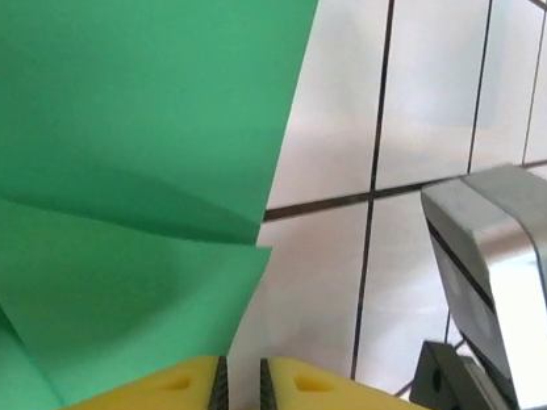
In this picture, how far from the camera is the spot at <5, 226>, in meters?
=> Approx. 0.091 meters.
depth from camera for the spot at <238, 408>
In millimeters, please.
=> Approx. 156 millimeters.
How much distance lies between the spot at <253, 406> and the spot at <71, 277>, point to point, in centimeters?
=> Approx. 8.2 centimeters.
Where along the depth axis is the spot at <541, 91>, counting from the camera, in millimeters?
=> Approx. 357 millimeters.
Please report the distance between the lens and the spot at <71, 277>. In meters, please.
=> Approx. 0.104 meters.
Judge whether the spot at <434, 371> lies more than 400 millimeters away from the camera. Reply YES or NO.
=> NO.
